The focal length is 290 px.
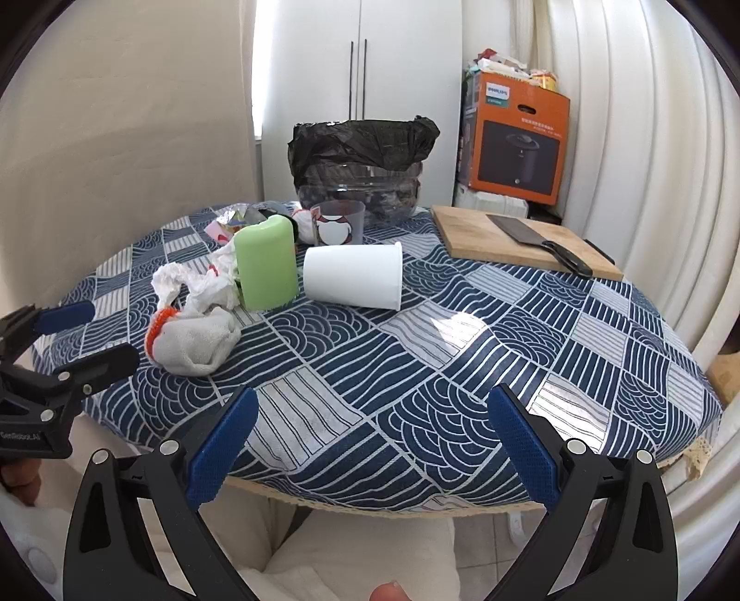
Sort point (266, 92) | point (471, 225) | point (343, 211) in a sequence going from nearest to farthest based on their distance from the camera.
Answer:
point (343, 211) → point (471, 225) → point (266, 92)

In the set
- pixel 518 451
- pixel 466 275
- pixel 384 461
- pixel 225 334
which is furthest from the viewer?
pixel 466 275

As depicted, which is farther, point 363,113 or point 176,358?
point 363,113

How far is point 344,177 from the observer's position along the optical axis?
0.406 meters

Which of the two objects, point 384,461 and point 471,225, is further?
point 471,225

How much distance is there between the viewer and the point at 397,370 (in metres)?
0.213

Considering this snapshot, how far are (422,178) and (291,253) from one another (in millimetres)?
1220

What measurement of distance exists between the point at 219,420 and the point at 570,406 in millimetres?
234

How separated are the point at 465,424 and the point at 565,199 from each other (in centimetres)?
131.2

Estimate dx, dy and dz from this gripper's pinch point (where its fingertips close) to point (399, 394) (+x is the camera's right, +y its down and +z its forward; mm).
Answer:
(20, 24, 63)

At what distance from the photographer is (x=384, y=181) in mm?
416

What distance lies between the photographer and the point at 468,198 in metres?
1.138

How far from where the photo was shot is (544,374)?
0.675ft

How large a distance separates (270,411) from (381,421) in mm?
74

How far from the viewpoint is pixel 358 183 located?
0.412m

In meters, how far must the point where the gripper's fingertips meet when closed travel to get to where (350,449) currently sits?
0.055

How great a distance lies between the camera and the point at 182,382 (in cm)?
18.2

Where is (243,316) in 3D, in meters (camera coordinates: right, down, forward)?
(-0.125, 0.009, 0.266)

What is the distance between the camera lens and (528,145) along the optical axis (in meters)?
0.896

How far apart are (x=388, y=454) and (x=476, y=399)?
0.079 m

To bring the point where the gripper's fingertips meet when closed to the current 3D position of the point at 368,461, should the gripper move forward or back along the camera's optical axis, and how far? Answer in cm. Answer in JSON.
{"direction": "forward", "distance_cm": 2.0}

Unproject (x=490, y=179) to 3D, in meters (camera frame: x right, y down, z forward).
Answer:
(0.504, -0.532, 1.015)

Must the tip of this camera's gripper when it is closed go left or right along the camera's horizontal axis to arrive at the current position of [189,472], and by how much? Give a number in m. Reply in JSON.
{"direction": "left", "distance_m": 0.050}

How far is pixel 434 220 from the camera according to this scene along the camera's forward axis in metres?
0.526

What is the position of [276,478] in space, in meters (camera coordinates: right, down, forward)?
(-0.057, 0.105, 0.146)

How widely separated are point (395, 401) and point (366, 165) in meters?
0.344

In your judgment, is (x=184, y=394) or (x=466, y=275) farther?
(x=466, y=275)
